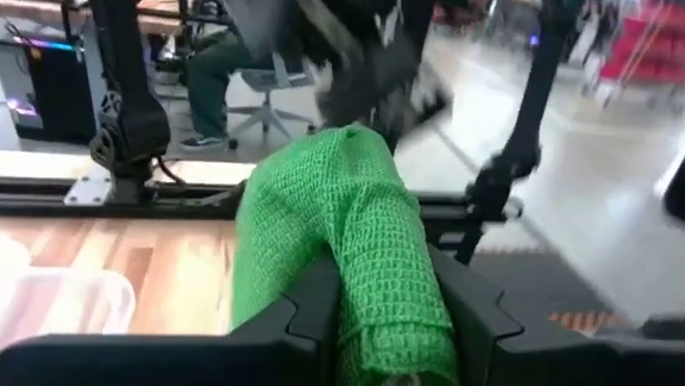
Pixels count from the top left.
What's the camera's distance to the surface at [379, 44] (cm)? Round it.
It's about 21 cm away.
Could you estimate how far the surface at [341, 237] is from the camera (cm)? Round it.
It's 9 cm away.
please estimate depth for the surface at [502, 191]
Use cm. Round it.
69 cm or so.
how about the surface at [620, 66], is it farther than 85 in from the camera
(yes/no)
yes
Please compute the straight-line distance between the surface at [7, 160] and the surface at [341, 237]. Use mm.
About 762 mm.
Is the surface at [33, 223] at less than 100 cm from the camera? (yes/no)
yes
